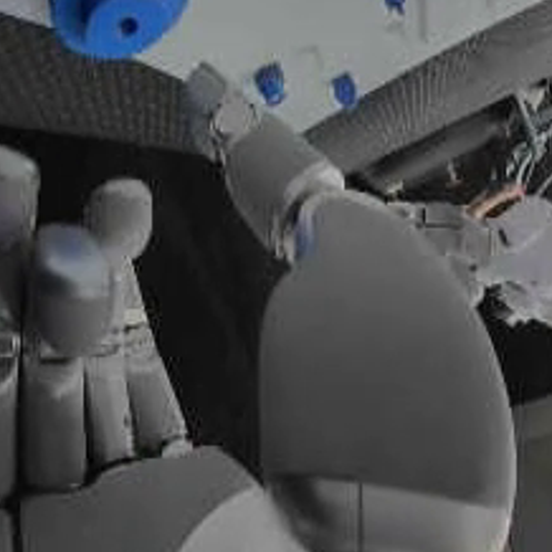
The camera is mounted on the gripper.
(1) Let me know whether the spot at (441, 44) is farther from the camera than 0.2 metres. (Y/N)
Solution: Y
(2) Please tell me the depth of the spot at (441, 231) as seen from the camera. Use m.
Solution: 0.332 metres
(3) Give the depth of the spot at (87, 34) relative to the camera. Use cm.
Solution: 10.8 centimetres
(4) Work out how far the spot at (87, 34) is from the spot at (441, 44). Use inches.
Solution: 12.9 inches
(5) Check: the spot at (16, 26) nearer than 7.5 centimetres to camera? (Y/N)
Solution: N
